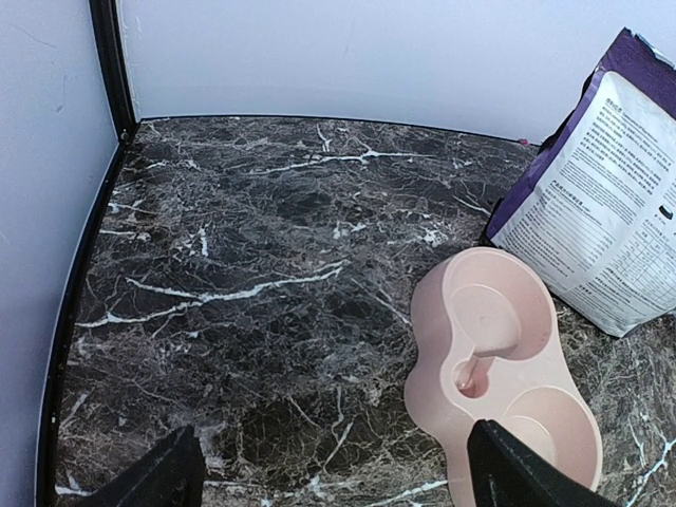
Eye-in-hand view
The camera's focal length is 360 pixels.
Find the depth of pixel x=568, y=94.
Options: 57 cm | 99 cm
57 cm
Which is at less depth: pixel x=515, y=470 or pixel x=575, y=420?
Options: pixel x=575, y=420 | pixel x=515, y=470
pixel x=515, y=470
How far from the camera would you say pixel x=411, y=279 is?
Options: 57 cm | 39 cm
39 cm
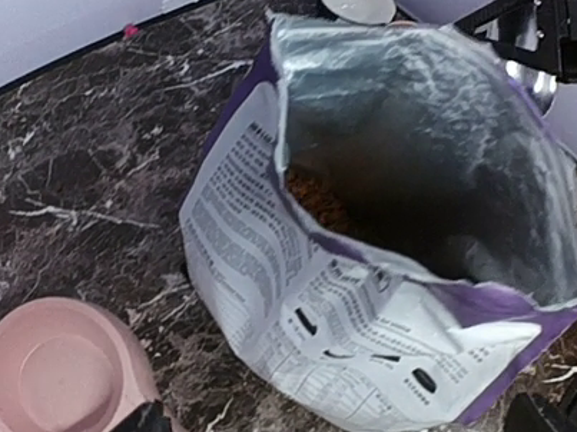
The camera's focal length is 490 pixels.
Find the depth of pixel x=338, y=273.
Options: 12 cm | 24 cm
24 cm
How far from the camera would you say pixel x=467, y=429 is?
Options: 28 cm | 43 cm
43 cm
